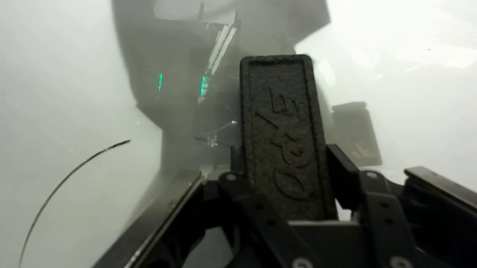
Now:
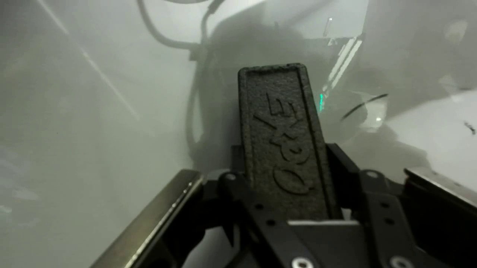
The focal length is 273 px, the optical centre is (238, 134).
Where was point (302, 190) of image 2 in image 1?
moved
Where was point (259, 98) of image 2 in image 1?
moved
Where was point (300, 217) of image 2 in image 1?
moved
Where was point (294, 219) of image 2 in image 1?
moved
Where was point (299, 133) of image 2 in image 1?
moved
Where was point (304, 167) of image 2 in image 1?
moved
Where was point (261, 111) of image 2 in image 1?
moved
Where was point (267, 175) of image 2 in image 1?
moved
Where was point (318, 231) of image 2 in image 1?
on the gripper
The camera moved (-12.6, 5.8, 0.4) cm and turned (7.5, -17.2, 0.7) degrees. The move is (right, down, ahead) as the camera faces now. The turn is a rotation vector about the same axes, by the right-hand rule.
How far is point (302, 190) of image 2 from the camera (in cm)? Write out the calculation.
Same point in image 1: it moved, so can't triangulate
Estimated depth ≈ 14.0 cm
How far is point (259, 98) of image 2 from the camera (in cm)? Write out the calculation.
Same point in image 1: it moved, so can't triangulate
Estimated depth ≈ 17.4 cm
